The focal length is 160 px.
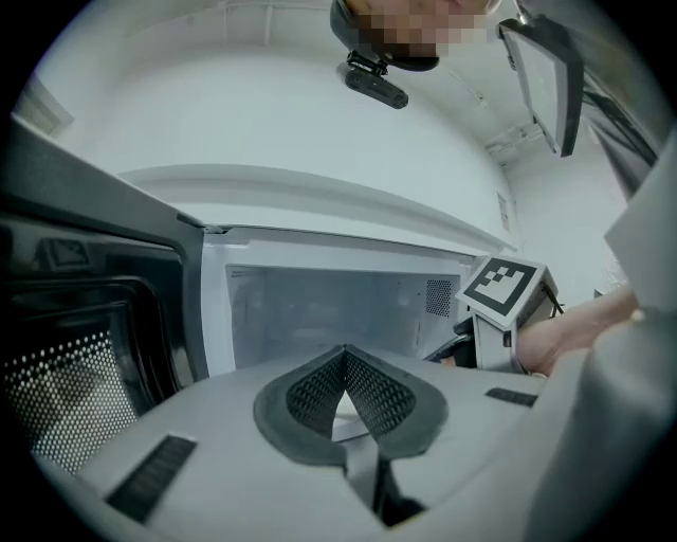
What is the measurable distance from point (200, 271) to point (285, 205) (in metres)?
0.86

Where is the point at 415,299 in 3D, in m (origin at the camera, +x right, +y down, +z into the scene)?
(0.139, 0.056, 0.274)

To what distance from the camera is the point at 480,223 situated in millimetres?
1265

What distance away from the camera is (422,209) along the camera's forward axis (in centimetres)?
105.7

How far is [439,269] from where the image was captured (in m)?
0.18

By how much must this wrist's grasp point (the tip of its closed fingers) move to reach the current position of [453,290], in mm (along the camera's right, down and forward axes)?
(157, -22, 92)

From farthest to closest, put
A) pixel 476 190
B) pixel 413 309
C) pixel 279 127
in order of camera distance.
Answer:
pixel 476 190, pixel 279 127, pixel 413 309

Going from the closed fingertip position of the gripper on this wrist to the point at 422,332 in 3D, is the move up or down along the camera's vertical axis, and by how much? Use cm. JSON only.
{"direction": "down", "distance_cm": 5.9}

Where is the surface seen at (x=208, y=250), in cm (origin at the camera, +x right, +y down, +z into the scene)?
(-10.0, -1.4, 10.1)

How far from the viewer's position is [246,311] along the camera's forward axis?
0.28 m

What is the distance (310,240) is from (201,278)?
3.53 inches

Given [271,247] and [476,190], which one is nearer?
[271,247]

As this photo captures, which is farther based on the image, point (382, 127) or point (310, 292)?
point (382, 127)

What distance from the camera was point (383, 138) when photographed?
0.90 metres

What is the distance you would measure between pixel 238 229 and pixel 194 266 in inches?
1.70

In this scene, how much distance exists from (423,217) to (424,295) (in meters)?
1.16

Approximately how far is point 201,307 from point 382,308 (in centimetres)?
34.8

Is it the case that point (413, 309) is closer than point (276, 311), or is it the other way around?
point (413, 309)

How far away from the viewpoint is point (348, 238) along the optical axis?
13.8 cm

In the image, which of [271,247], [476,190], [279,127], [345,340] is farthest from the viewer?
[476,190]

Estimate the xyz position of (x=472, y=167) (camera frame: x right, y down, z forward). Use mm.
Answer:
(1498, -1140, 1303)

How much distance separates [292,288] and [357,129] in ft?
3.54

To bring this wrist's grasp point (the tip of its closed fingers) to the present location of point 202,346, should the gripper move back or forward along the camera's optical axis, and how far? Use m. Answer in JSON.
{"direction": "back", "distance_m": 0.022}

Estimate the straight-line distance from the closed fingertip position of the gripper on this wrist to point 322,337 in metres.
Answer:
0.31

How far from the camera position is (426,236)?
1.19 meters

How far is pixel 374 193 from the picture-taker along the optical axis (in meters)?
0.91

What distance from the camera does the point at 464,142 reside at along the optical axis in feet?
4.31
